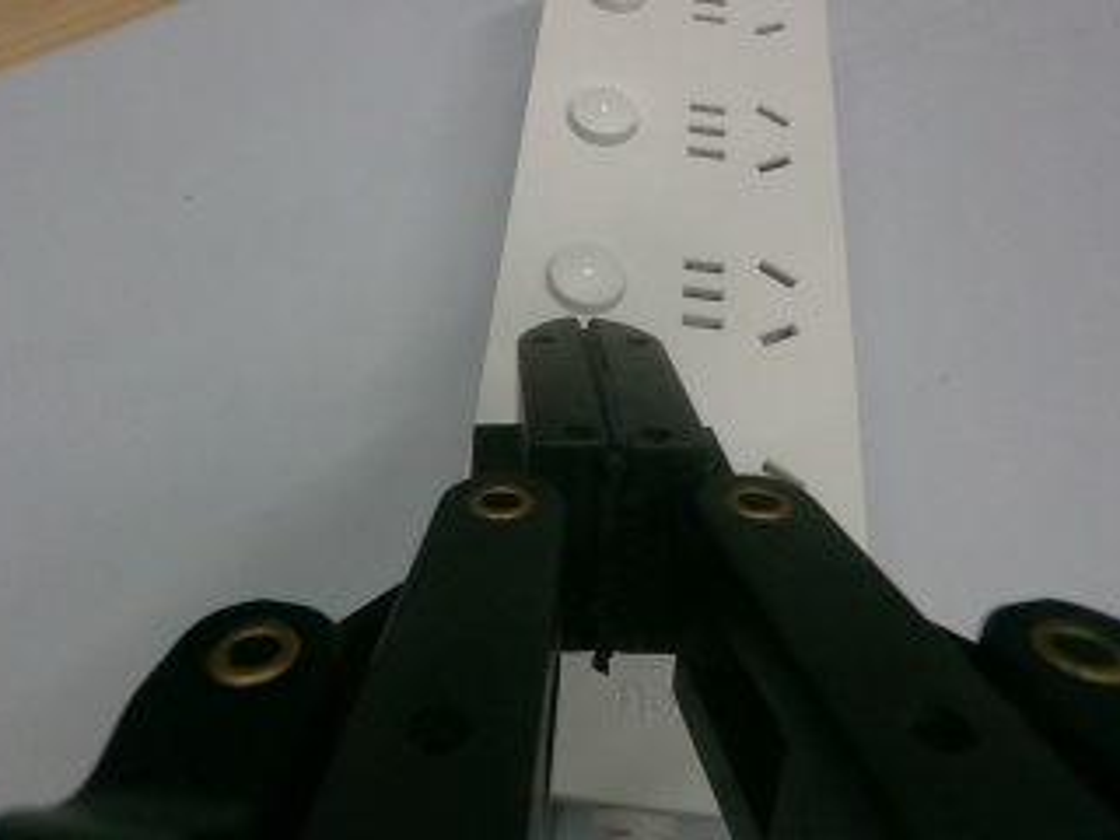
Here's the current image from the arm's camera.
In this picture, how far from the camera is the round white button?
14.2 cm

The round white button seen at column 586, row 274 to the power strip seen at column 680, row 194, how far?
3.0 cm

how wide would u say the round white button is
1.5 cm

